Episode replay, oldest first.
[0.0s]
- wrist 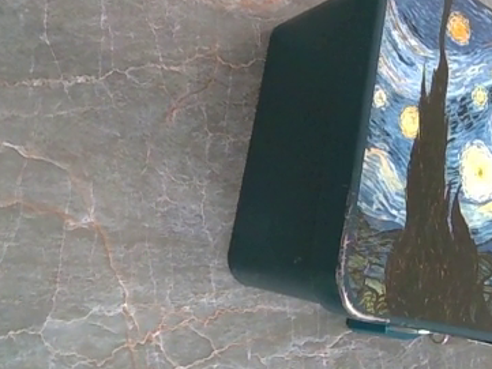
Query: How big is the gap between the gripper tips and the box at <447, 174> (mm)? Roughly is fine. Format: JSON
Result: {"answer_mm": 129}
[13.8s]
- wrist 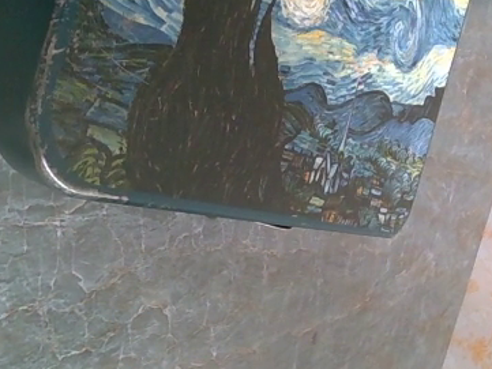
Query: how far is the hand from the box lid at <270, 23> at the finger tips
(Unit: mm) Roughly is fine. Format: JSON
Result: {"answer_mm": 73}
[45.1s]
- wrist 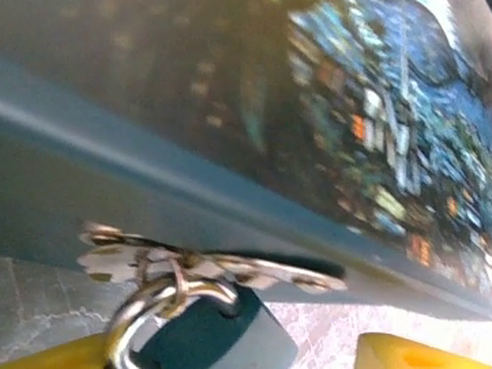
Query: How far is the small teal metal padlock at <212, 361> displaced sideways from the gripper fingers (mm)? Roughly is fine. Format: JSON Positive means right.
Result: {"right_mm": -5}
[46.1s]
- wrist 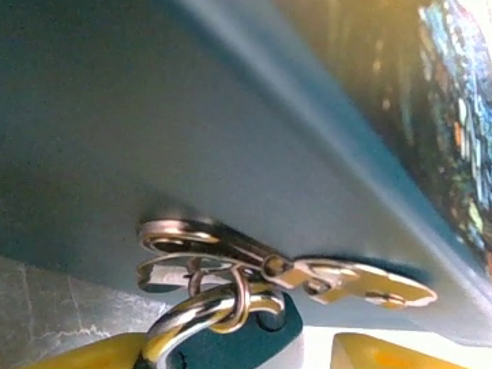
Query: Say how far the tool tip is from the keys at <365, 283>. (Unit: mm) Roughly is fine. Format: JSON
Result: {"answer_mm": 29}
